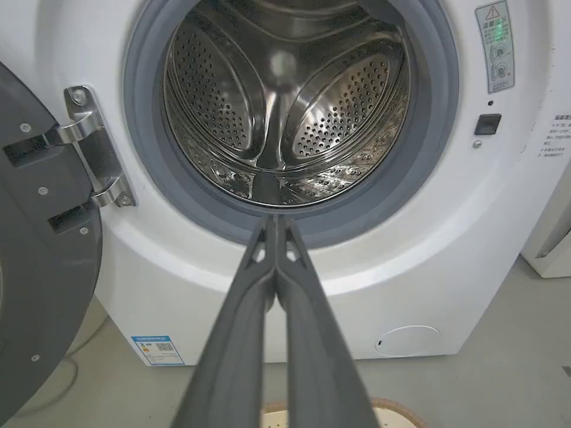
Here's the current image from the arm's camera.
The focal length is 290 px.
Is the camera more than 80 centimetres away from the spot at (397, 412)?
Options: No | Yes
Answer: No
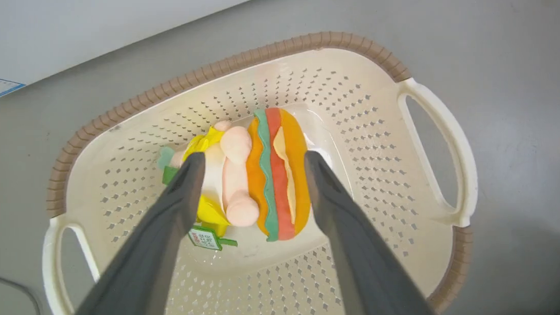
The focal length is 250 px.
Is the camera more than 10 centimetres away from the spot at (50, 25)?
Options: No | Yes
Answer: Yes
